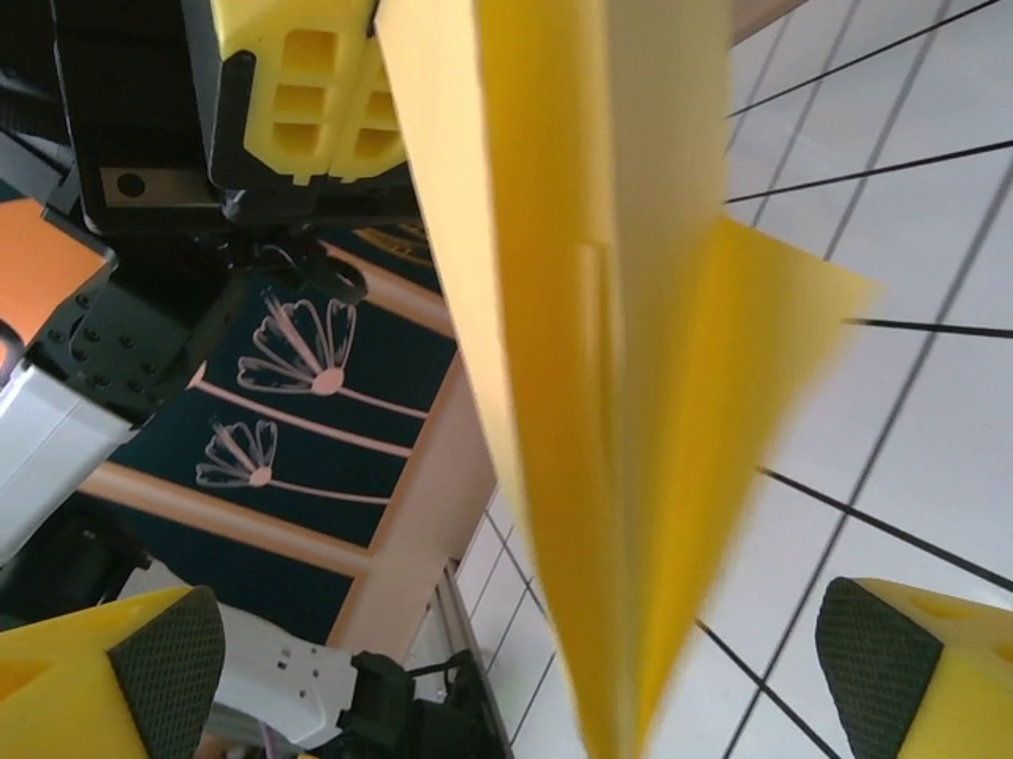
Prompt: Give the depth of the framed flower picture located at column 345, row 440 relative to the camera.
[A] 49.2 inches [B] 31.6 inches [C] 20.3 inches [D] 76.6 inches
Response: B

